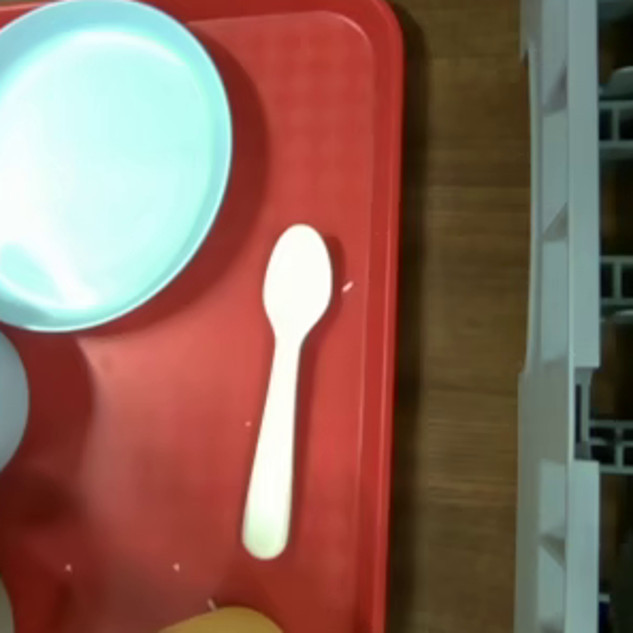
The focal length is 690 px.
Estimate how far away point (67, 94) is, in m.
0.394
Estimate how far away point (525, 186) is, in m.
0.329
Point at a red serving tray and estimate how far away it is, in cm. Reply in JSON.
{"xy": [105, 518], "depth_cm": 35.4}
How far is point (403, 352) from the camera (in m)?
0.332
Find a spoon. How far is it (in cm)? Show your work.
Position in the image: (299, 280)
Edges: (259, 556), (306, 227)
Apparent span = √((306 - 259)² + (556 - 227)²) = 332 px
Real span ≈ 15.8 cm
Distance = focal length · real span / apparent span = 690 · 15.8 / 332 = 32.8 cm
